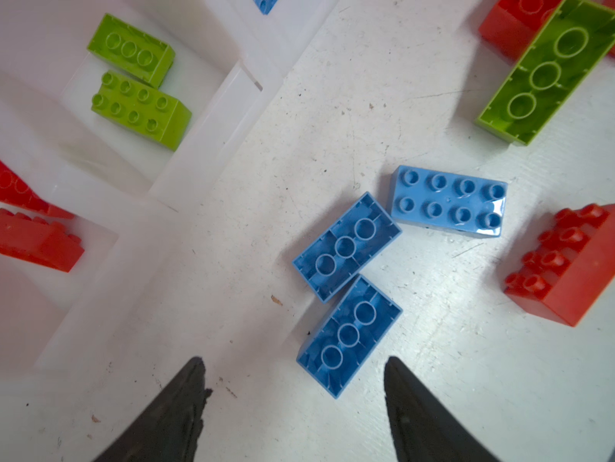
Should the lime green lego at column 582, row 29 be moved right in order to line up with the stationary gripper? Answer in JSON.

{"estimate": false}

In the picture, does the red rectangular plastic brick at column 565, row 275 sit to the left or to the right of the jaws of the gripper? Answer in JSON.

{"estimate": "right"}

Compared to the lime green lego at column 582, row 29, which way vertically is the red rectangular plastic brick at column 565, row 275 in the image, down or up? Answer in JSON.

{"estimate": "down"}

